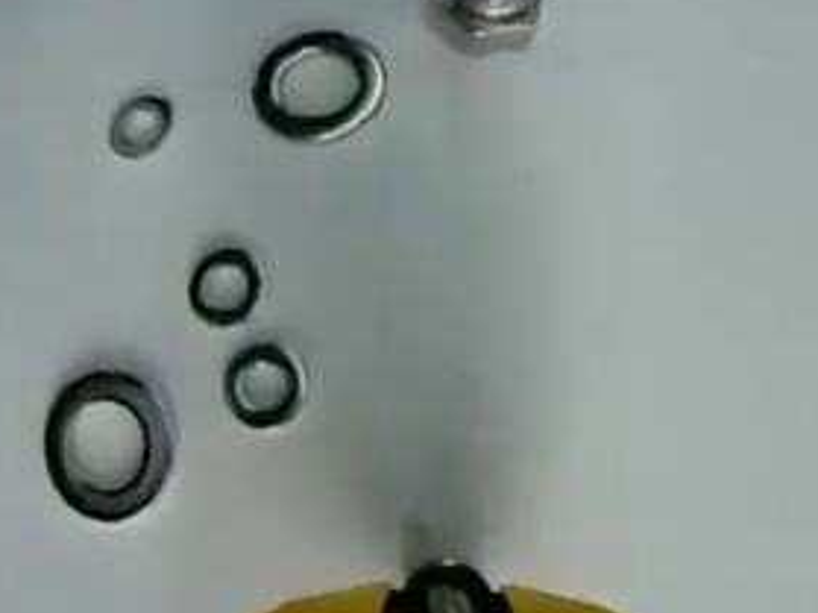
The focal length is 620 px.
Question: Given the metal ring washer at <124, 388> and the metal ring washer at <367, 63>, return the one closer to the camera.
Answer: The metal ring washer at <124, 388>.

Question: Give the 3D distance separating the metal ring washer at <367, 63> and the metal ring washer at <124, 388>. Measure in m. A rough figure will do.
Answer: 0.10 metres.

